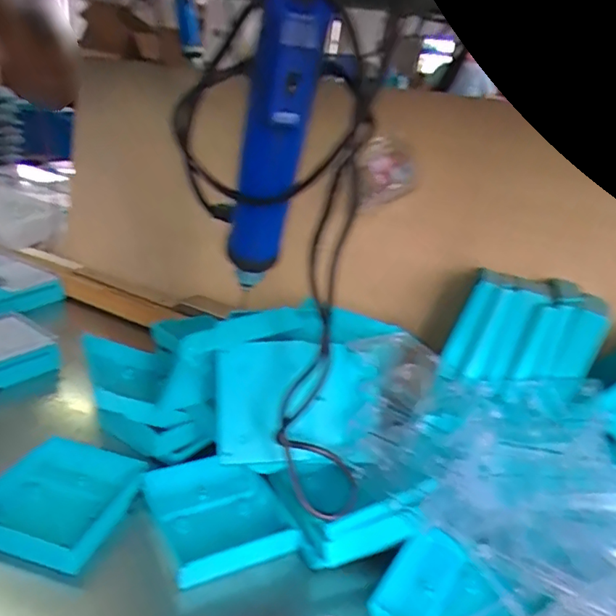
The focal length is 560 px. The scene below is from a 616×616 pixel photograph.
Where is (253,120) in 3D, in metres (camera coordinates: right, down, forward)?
(-0.033, -0.113, 0.344)

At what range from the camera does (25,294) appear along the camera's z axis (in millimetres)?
796

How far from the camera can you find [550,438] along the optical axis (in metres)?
0.446

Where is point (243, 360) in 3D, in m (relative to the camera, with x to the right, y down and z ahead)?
(-0.054, 0.043, 0.463)

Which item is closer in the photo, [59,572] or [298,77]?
[298,77]

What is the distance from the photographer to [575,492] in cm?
41.5

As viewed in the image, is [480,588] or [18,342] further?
[18,342]

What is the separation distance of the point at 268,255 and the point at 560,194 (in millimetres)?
401

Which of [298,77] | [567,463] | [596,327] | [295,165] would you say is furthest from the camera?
[596,327]

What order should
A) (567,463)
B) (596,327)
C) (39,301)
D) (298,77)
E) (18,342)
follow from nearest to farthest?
(298,77), (567,463), (596,327), (18,342), (39,301)

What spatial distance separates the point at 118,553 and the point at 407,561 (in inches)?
9.08

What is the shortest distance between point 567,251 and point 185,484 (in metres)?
0.478

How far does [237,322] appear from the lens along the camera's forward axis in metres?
0.476

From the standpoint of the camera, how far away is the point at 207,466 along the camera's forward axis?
0.522 metres

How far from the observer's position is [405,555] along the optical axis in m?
0.439

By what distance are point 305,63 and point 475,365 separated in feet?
1.066

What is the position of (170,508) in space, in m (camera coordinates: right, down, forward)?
(-0.122, 0.179, 0.491)

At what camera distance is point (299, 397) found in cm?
39.8

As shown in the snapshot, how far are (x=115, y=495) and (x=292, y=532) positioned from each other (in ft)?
0.520

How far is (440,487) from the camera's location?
0.447 meters

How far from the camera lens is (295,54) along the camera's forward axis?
0.300 m

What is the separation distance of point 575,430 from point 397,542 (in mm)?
169

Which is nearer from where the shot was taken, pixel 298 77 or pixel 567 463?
pixel 298 77
